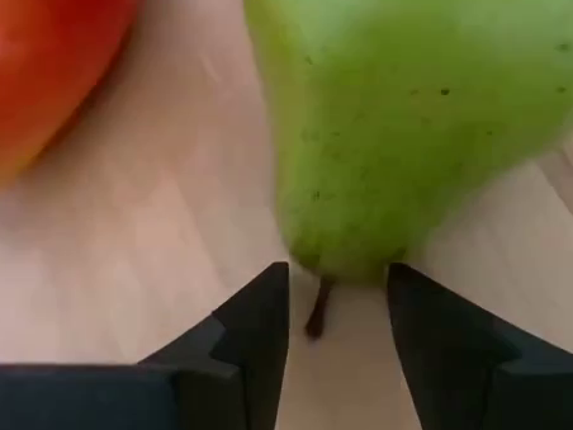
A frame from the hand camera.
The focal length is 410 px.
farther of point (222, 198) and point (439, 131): point (222, 198)
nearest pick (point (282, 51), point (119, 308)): point (282, 51)
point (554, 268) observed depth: 104 mm
